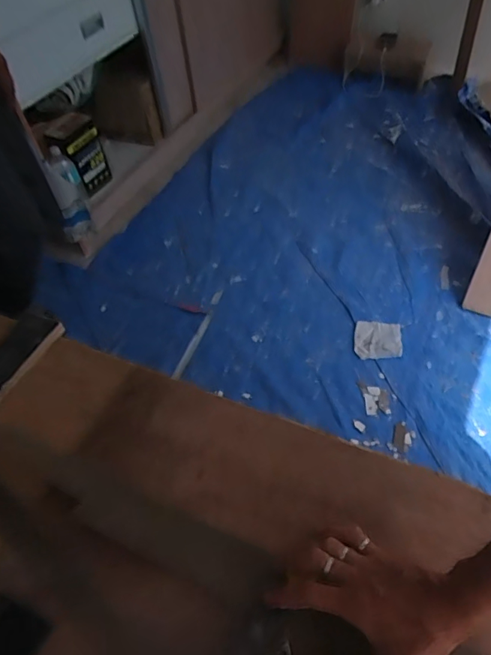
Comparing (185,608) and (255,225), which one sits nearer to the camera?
(185,608)

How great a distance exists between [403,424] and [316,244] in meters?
0.78

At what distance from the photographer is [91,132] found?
1.85 metres

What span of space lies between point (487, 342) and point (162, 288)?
1046 millimetres

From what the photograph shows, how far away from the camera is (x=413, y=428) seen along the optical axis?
1.19 metres

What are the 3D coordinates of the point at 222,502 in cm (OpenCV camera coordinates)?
(-2.5, 19.1, 49.3)

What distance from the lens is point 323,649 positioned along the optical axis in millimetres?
383

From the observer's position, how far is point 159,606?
0.43 m

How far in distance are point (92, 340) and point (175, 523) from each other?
1.08 m

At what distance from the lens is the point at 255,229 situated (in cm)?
178.5

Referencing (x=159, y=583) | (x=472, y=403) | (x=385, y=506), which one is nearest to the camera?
(x=159, y=583)

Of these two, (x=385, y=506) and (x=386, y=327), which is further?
(x=386, y=327)

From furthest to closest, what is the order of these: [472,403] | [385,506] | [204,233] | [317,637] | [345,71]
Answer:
[345,71], [204,233], [472,403], [385,506], [317,637]

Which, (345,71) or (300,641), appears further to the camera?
(345,71)

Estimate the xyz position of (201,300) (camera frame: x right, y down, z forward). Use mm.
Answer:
(-143, -87, 1567)

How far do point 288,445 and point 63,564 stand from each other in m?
0.27

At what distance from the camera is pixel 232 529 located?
47.8cm

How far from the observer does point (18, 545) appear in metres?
0.50

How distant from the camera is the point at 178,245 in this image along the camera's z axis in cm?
174.1

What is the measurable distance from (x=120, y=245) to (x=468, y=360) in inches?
50.27

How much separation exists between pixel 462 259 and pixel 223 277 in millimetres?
835

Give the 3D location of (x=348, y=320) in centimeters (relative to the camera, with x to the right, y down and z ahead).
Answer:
(33.0, -2.0, 147.1)

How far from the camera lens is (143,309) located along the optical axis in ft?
5.04
